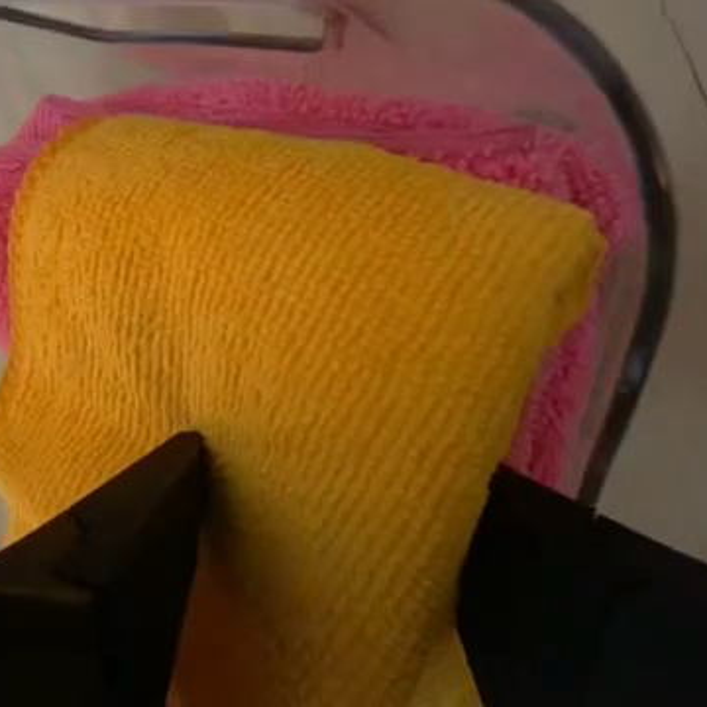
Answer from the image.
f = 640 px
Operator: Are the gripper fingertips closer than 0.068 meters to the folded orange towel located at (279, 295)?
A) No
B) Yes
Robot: B
